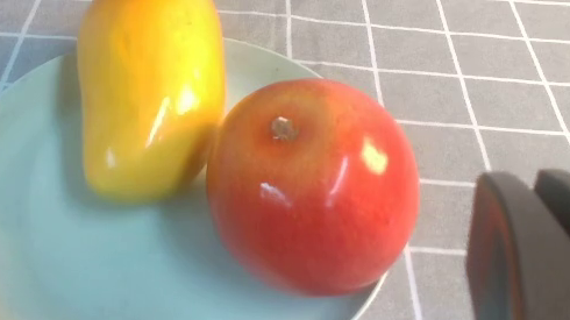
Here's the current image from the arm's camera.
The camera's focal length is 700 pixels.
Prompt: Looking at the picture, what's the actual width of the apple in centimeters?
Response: 7.9

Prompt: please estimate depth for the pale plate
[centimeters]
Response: 27.5

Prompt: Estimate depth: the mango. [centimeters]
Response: 28.7

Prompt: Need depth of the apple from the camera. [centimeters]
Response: 23.9

